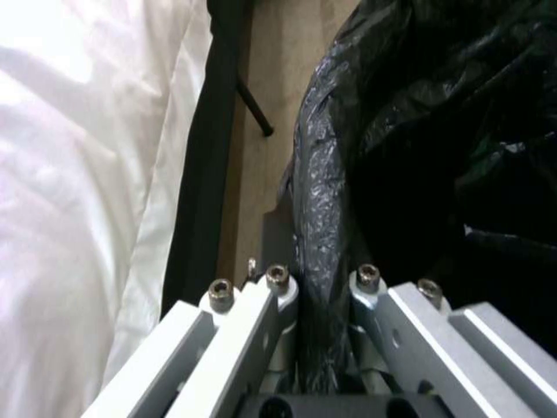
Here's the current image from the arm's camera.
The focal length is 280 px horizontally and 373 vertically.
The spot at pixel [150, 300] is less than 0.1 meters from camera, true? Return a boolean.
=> false
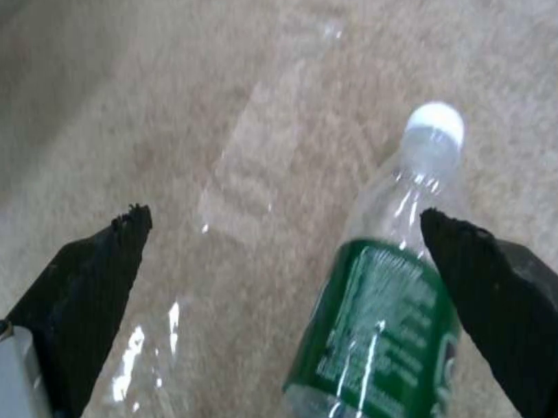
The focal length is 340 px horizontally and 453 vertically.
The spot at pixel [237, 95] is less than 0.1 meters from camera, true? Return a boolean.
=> false
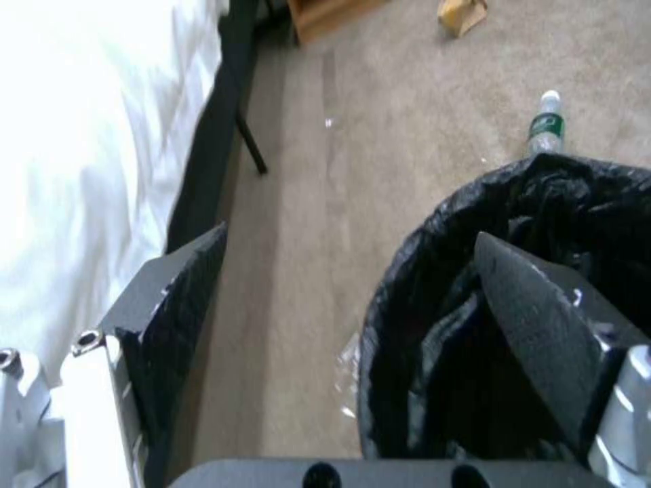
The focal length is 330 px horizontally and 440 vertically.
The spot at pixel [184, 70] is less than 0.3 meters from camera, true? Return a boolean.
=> false
